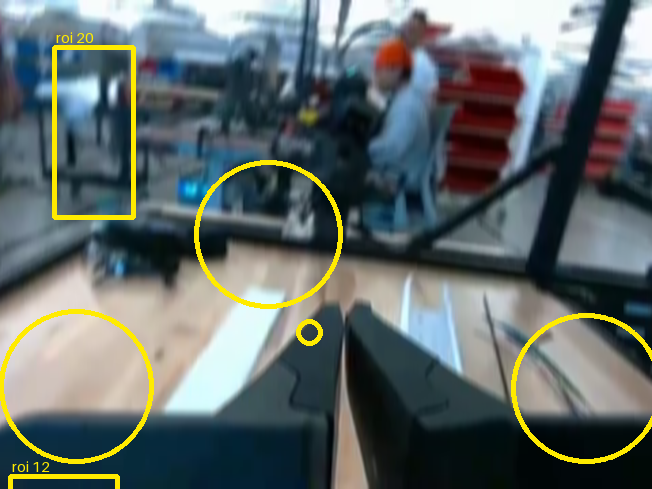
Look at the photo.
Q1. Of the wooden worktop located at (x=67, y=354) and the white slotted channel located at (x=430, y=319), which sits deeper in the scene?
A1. The white slotted channel.

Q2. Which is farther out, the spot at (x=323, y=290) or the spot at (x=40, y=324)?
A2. The spot at (x=323, y=290).

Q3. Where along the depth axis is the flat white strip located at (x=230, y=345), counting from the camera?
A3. 16.7 inches.

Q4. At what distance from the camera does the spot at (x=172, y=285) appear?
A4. 21.3 inches.

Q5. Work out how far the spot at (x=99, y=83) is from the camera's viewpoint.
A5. 115.4 inches.

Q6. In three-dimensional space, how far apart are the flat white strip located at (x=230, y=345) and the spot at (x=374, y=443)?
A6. 14.3 inches.

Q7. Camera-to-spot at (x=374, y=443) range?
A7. 3.1 inches.

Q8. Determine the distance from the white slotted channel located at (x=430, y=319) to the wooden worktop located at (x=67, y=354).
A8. 15.1 inches.

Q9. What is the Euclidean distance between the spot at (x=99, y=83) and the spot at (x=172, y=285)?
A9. 117.5 inches.

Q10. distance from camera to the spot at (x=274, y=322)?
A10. 18.9 inches.

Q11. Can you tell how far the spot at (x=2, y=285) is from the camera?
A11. 17.6 inches.

